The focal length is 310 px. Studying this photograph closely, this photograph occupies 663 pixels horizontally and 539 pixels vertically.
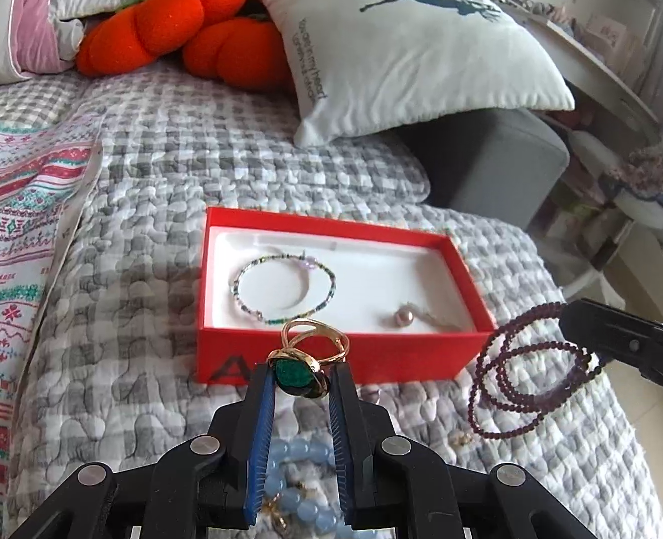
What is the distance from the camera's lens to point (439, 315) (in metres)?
0.243

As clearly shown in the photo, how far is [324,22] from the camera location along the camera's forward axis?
16.79 inches

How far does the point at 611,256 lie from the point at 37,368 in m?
1.348

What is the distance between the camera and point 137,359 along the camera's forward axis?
0.193 meters

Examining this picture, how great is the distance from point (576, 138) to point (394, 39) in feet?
2.785

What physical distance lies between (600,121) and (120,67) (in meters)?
1.561

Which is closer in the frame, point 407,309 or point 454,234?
point 407,309

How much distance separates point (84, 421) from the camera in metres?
0.158

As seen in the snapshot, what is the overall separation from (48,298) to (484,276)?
392mm

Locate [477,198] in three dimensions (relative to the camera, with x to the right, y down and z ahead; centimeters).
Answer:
(20.2, -9.7, 47.8)

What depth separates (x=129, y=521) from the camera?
0.190ft

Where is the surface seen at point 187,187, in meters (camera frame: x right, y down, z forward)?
(-0.134, -0.078, 0.325)

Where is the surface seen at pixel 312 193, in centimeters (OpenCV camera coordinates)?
(-1.8, -7.6, 36.8)

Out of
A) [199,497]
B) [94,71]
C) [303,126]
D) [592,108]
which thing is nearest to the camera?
[199,497]

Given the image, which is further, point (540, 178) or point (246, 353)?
point (540, 178)

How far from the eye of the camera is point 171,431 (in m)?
0.172

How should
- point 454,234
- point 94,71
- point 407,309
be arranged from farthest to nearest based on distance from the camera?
point 94,71 > point 454,234 > point 407,309

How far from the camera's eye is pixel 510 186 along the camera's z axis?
18.67 inches

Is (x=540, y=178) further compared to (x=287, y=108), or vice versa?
(x=287, y=108)

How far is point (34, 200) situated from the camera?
0.938 ft

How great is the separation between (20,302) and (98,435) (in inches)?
5.77

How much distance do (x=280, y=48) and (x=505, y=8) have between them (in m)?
0.761

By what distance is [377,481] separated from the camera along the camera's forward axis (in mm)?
72
